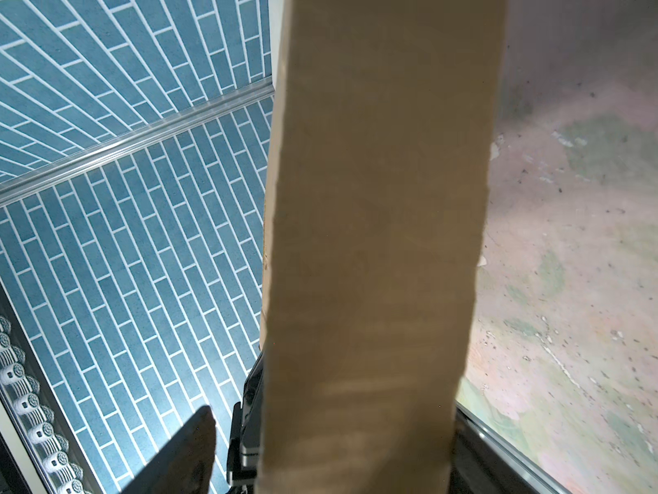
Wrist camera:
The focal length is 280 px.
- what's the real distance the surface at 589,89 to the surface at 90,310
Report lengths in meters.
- 0.967 meters
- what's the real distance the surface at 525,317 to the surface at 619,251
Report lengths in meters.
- 0.096 meters
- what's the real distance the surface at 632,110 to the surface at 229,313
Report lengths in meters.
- 0.790 meters
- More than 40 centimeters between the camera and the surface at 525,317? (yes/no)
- no
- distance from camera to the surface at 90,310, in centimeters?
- 70.2 centimeters
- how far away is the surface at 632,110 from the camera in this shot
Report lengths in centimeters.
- 12.8 centimeters
